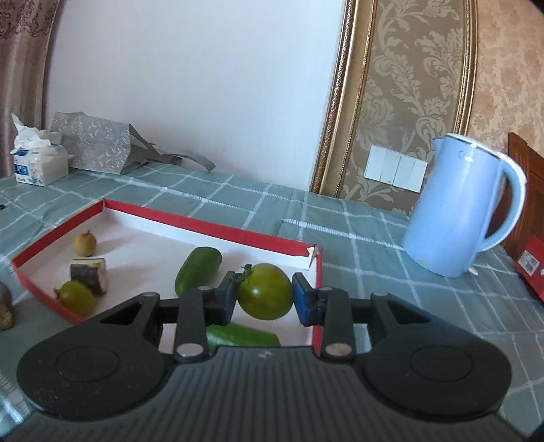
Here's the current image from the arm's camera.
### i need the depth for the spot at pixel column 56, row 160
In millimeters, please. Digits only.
414

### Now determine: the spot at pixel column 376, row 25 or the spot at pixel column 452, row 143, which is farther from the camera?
spot at pixel column 376, row 25

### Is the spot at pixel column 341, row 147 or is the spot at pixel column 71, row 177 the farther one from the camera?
spot at pixel column 341, row 147

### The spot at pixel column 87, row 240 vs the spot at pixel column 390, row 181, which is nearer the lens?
spot at pixel column 87, row 240

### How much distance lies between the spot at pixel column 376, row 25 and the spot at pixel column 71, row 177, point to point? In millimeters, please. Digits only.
832

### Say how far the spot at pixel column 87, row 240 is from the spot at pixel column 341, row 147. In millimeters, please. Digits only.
575

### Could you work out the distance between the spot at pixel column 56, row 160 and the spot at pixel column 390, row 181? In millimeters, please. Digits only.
827

